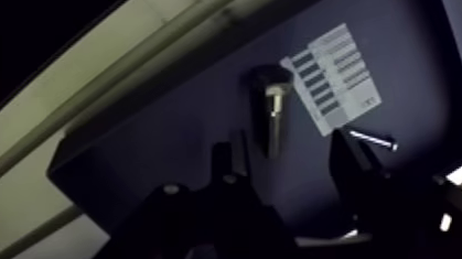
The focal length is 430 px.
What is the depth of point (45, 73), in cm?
19.5
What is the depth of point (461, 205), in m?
0.114
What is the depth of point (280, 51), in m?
0.191
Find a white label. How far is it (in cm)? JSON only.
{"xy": [333, 82], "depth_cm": 20.0}
